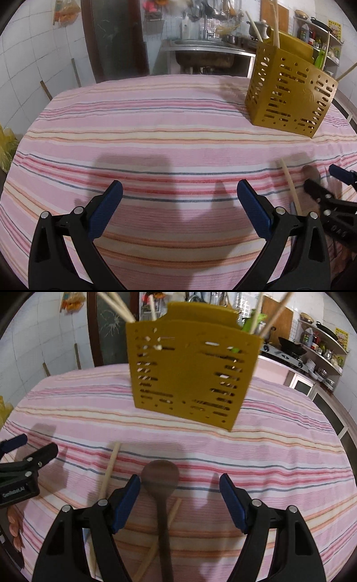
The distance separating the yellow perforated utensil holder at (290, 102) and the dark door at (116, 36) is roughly 1.553 meters.
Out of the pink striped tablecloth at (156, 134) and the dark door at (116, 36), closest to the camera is the pink striped tablecloth.
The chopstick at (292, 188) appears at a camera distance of 0.123 meters.
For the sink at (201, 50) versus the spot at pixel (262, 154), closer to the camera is the spot at pixel (262, 154).
